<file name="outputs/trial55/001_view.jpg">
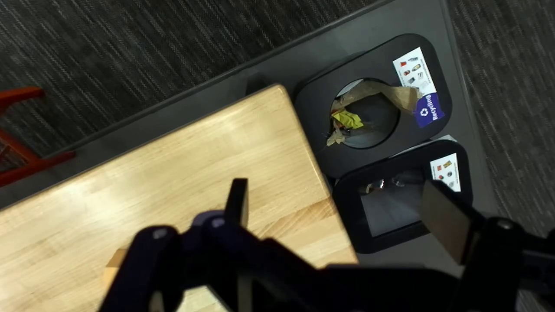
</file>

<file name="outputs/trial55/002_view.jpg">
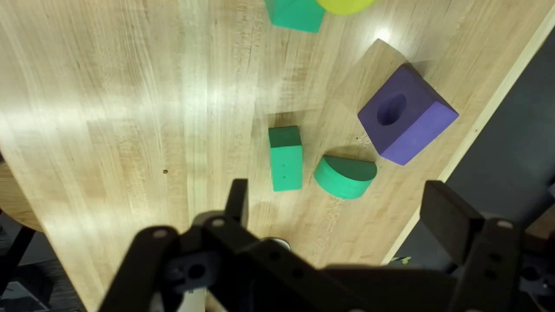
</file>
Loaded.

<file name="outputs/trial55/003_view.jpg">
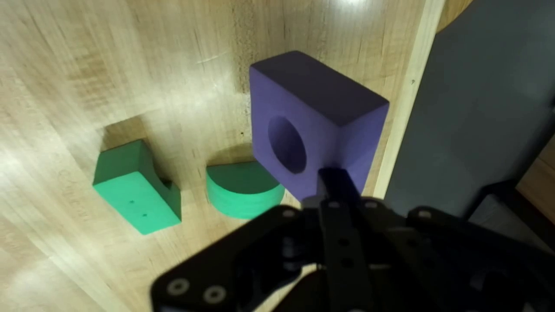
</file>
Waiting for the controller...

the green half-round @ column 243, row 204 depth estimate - 28.4 cm
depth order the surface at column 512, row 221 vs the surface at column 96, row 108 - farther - The surface at column 512, row 221
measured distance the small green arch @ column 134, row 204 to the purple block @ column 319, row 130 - 17.5 cm
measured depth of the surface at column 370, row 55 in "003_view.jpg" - 26.8 cm
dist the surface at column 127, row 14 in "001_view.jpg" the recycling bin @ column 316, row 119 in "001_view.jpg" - 101.4 cm
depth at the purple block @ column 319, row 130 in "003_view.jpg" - 15.8 cm
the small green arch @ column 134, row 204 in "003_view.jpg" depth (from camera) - 25.5 cm
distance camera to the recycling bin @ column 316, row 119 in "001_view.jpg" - 91.7 cm
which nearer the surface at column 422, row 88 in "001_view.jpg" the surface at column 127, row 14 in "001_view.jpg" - The surface at column 422, row 88 in "001_view.jpg"
